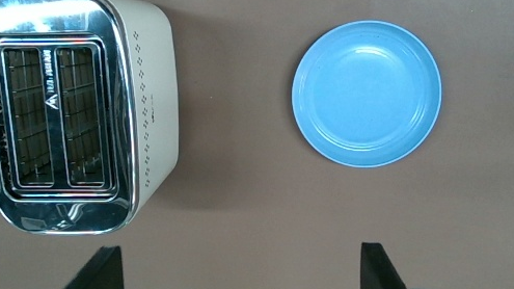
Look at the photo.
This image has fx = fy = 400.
> How much reach is still needed along the approach axis to get level with the plate near <367, 86>? Write numbers in words.
three hundred ninety millimetres
> Does the TCP fall short of the toaster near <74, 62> after 600 millimetres along its heading? Write 1 for yes and 0 for no.
0
> How far do I shift left or right to line up with the plate near <367, 86>? Write numbers in words.
right by one hundred forty-two millimetres
